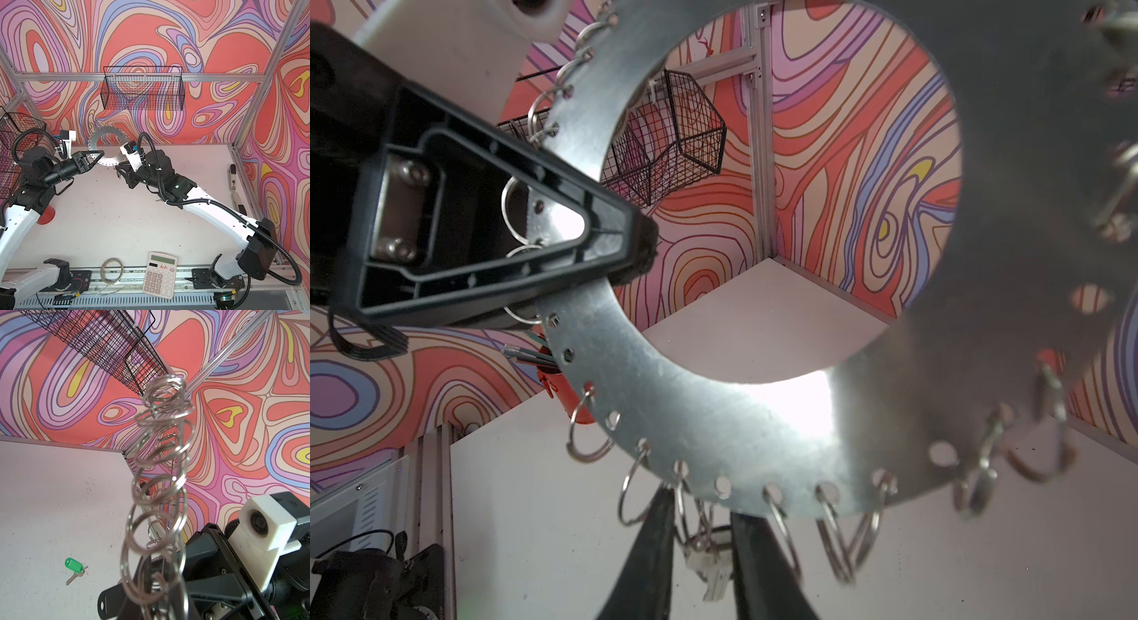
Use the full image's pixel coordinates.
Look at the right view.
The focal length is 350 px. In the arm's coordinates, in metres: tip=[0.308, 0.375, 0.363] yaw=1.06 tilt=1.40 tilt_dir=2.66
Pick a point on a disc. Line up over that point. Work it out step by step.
Disc: pixel (705, 414)
Going straight down, the gripper lands at: (702, 507)
Gap right in the image ≈ 0.004 m
Gap up in the image ≈ 0.008 m
Image right, in the arm's axes = (cos(yaw), sin(yaw)) = (cos(1.06), sin(1.06)) = (0.489, 0.872)
Image up, in the arm's axes = (-sin(yaw), cos(yaw)) = (-0.872, 0.489)
Move = gap right · image right + gap up · image up = 0.004 · (0.489, 0.872) + 0.008 · (-0.872, 0.489) = (-0.005, 0.007) m
New position = tip + move = (0.308, 0.375) + (-0.005, 0.007) = (0.303, 0.382) m
Length of the move = √((-0.005)² + 0.007²) = 0.009 m
Lined up to begin with (within 0.02 m)? 0.009 < 0.02, so yes
